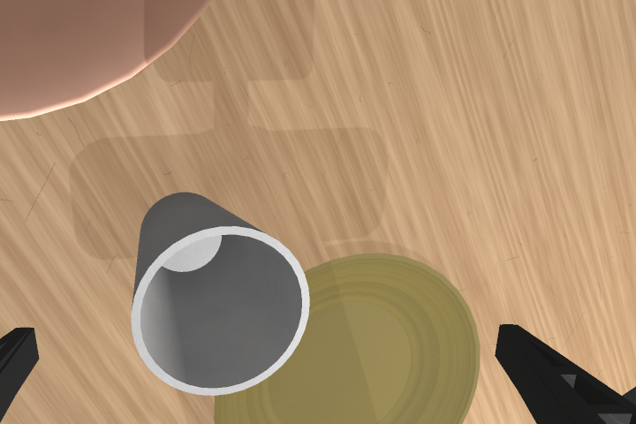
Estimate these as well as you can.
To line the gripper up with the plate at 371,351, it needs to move 6.4 centimetres to the right.
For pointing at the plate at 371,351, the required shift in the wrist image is down.
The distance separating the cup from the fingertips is 15.9 centimetres.
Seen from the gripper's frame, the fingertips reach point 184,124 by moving 4.2 centimetres to the left, 0.8 centimetres up and 18.6 centimetres forward.
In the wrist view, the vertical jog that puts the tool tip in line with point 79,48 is 4.7 centimetres up.
